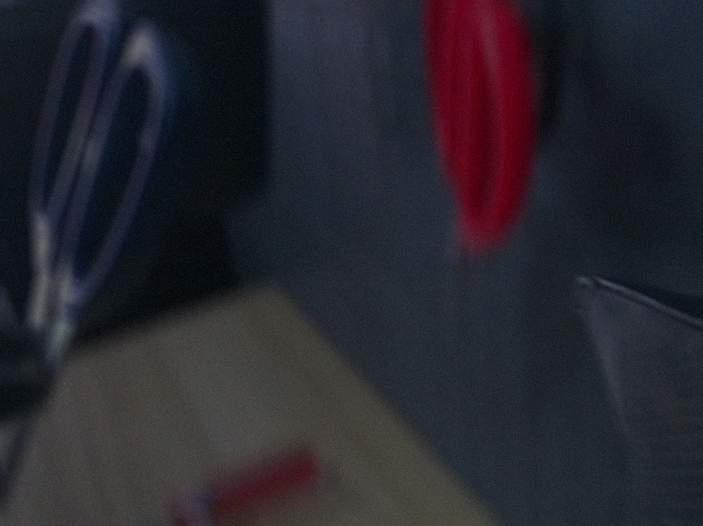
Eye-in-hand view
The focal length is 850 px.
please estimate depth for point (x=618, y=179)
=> about 26.3 cm
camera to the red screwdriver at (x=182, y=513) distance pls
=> about 43.5 cm
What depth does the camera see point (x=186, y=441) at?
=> about 50.7 cm
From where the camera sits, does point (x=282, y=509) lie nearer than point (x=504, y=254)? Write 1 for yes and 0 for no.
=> 0
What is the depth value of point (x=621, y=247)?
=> about 27.2 cm
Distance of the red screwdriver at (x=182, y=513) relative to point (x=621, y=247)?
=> about 27.1 cm
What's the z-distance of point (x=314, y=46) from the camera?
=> about 43.3 cm
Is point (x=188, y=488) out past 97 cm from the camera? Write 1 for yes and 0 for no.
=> 0
